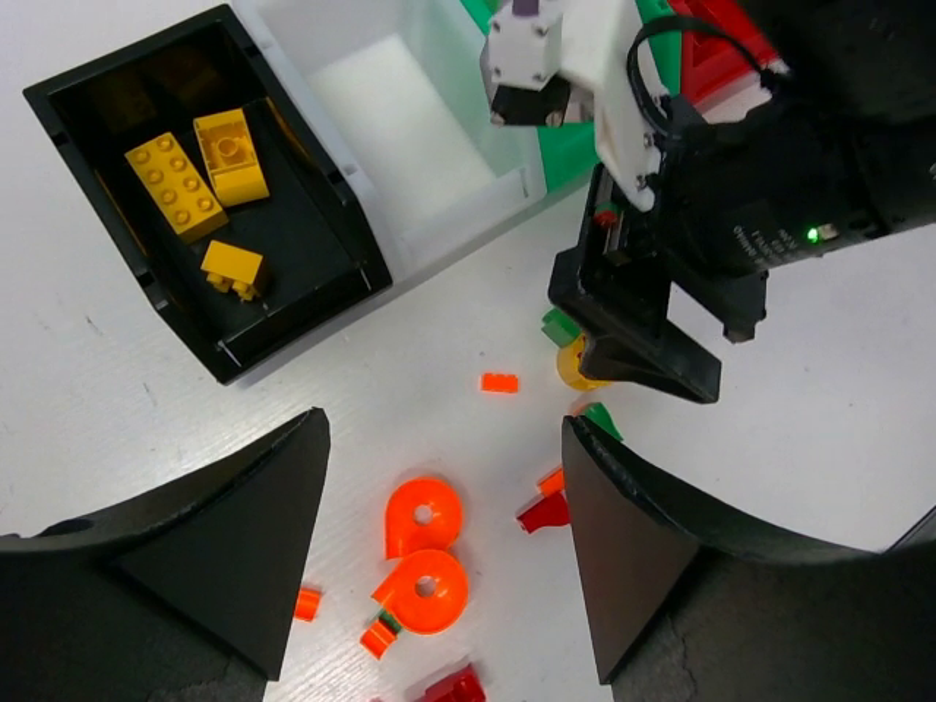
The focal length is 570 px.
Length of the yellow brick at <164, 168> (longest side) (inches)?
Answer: I make the yellow brick at <164, 168> about 2.7 inches.
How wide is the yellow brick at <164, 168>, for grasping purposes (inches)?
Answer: I'd estimate 1.2 inches.
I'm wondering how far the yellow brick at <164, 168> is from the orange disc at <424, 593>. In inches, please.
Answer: roughly 12.2 inches
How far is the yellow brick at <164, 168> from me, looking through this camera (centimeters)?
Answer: The yellow brick at <164, 168> sits about 35.8 centimeters away.
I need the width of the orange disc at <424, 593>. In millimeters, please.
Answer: The orange disc at <424, 593>: about 47 millimeters.
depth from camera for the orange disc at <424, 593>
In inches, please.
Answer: Looks like 13.5 inches.
